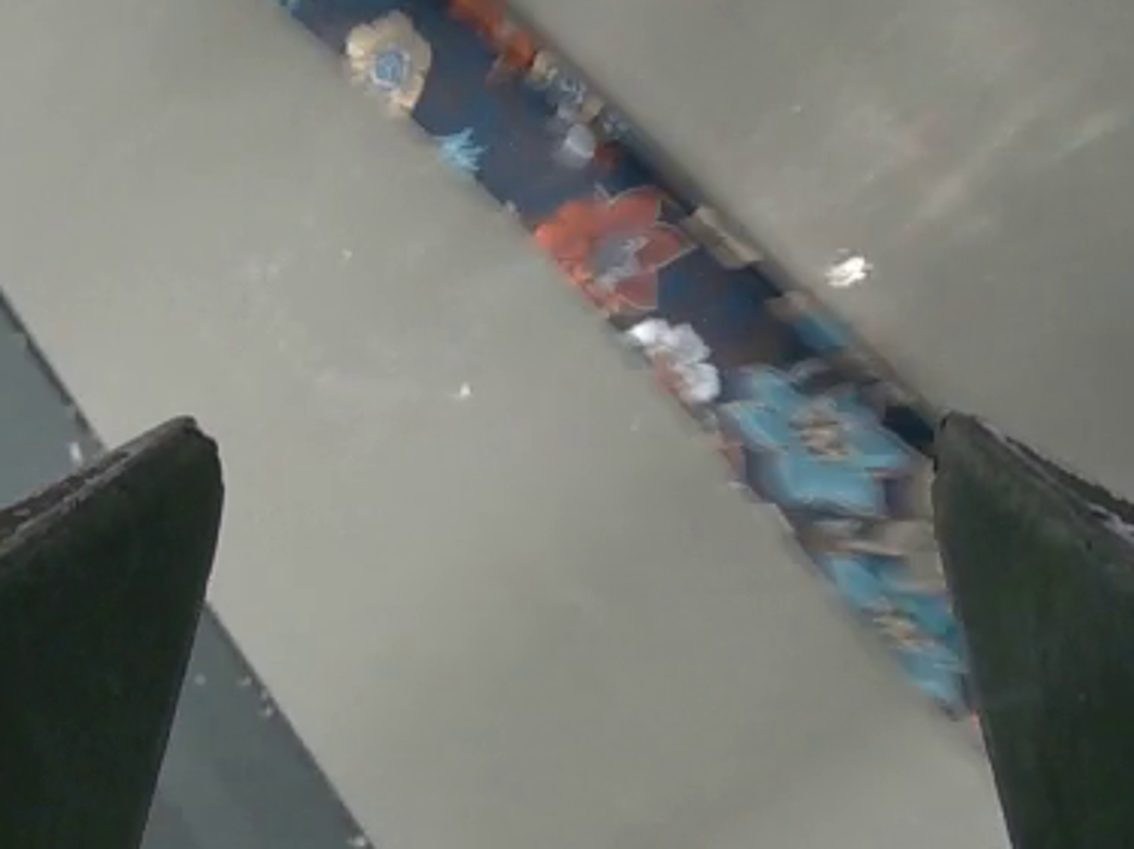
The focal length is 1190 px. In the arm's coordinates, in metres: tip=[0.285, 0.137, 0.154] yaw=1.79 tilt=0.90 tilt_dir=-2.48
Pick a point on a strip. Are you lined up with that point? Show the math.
Strip: at (811, 422)
Where the gripper would land, going straight down: (867, 328)
Error right in the picture: about -0.010 m
Error up in the picture: about -0.021 m
Picture right, in the arm's axes = (cos(yaw), sin(yaw)) = (cos(1.79), sin(1.79)) = (-0.217, 0.976)
Picture up, in the arm's axes = (-sin(yaw), cos(yaw)) = (-0.976, -0.217)
Move = error right * picture right + error up * picture up = -0.010 * (-0.217, 0.976) + (-0.021) * (-0.976, -0.217) = (0.023, -0.005) m
Goal = tip + move = (0.285, 0.137) + (0.023, -0.005) = (0.308, 0.132) m
Distance to move = sqrt(0.023^2 + (-0.005)^2) = 0.024 m
Lined up (within 0.02 m)? 0.024 >= 0.02, so no
